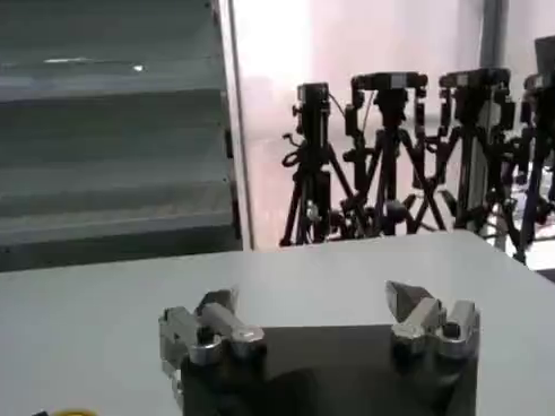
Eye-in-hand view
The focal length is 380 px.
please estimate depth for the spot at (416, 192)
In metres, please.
1.364
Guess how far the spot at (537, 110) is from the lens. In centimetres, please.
118.2
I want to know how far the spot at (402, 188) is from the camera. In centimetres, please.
139.3
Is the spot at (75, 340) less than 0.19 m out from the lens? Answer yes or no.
no
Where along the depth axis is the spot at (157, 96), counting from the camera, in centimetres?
131.3
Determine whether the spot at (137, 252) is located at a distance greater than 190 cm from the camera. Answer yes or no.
no
